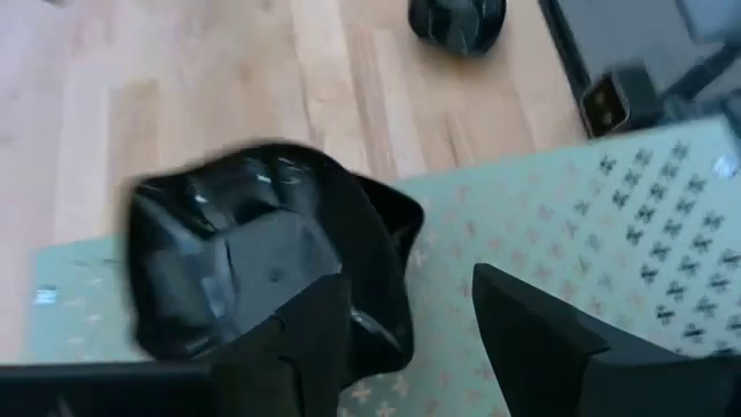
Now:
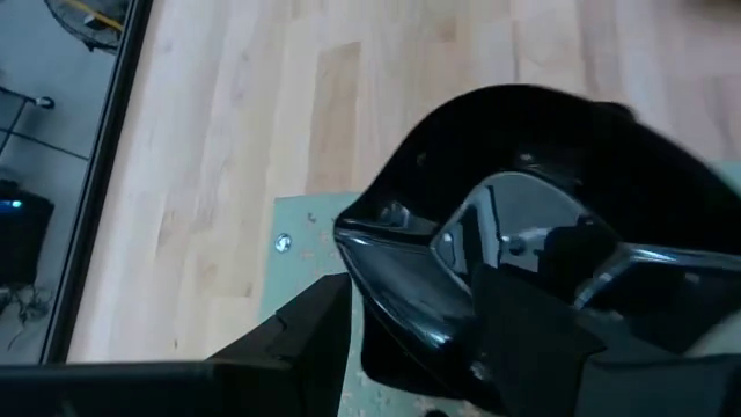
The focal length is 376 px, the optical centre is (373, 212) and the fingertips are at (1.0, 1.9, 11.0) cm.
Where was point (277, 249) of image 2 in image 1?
[37, 304]
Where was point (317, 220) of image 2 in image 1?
[88, 265]
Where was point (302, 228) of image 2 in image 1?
[71, 277]
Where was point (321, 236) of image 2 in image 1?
[93, 280]
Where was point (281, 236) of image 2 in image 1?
[44, 289]
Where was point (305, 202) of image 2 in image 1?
[73, 249]
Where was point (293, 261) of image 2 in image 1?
[60, 310]
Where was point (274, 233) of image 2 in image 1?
[35, 287]
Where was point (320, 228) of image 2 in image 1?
[90, 273]
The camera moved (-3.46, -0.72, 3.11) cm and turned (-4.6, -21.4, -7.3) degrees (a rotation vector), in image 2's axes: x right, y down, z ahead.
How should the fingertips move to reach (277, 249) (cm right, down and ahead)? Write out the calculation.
In image 1: (37, 304)
Lens distortion: small
Without the rotation = (37, 304) rotated by (4.6, 21.4, 7.3) degrees = (230, 231)
Disparity in x = 230 - 277 = -47 px
Pixels from centre = 230 - 373 = -143 px
Depth = (focal length * move right - pixels from centre * move ahead) / disparity = (376 * (-3.46) - (-143) * 3.11) / (-47) = (-1300.96 - (-444.73)) / (-47) = -856.23 / (-47) = 18.2 cm
Right of the camera = (x - centre x) * depth / focal length = (277 - 373) * 18.2 / 376 = -4.6 cm
Down from the camera = (y - centre y) * depth / focal length = (249 - 212) * 18.2 / 376 = 1.8 cm
From the fingertips = (right, down, depth) - fingertips = (-4.6, 1.8, 18.2) - (1.0, 1.9, 11.0) = (-5.6, -0.1, 7.2) cm
Would the fingertips close on that exact spot? no
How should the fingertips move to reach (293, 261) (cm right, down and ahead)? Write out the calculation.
In image 1: (60, 310)
Lens distortion: small
Without the rotation = (60, 310) rotated by (4.6, 21.4, 7.3) degrees = (244, 238)
Disparity in x = 244 - 293 = -49 px
Pixels from centre = 244 - 373 = -129 px
Depth = (focal length * move right - pixels from centre * move ahead) / disparity = (376 * (-3.46) - (-129) * 3.11) / (-49) = (-1300.96 - (-401.19)) / (-49) = -899.77 / (-49) = 18.4 cm
Right of the camera = (x - centre x) * depth / focal length = (293 - 373) * 18.4 / 376 = -3.9 cm
Down from the camera = (y - centre y) * depth / focal length = (261 - 212) * 18.4 / 376 = 2.4 cm
From the fingertips = (right, down, depth) - fingertips = (-3.9, 2.4, 18.4) - (1.0, 1.9, 11.0) = (-4.9, 0.5, 7.4) cm
Would the fingertips close on that exact spot? no
